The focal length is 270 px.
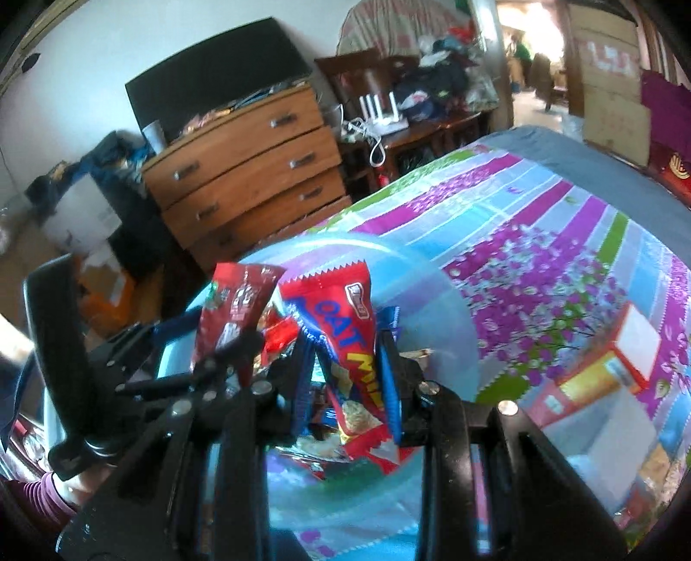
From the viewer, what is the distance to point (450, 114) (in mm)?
1368

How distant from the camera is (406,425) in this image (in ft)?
0.227

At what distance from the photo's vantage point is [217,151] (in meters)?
0.883

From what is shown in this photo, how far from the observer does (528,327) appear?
314mm

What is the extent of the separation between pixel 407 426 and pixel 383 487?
0.162 metres

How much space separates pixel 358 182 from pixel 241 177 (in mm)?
717

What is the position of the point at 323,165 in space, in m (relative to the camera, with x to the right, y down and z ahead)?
(-0.075, -0.477, 1.096)

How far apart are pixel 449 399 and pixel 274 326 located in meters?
0.311

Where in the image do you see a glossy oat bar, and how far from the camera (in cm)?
(345, 340), 10.9 cm

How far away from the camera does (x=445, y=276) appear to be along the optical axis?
263 millimetres

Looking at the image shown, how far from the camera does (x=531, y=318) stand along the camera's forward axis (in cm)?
32.2

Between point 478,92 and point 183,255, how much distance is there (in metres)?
2.037

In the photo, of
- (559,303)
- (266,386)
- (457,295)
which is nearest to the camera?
(266,386)

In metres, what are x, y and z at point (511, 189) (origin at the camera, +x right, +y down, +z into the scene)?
(0.425, -0.212, 0.535)

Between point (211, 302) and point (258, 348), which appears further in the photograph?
point (211, 302)

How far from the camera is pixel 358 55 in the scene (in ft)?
3.985

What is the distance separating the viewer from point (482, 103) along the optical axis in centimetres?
136.1

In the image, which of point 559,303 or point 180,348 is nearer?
point 180,348
